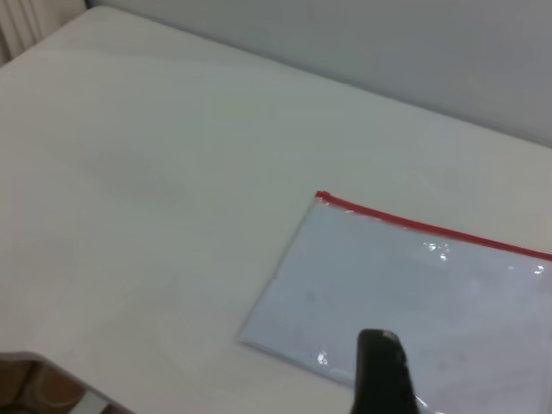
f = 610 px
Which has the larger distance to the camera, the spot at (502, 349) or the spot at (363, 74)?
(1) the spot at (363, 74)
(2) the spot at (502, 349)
1
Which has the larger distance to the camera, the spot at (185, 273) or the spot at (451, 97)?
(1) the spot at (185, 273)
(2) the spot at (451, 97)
2
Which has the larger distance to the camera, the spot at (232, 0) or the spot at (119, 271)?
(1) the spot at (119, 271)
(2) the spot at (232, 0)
2
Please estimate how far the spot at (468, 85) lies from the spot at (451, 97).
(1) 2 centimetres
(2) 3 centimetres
2
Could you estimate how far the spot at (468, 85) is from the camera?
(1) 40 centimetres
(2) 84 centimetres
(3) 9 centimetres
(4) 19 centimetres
2
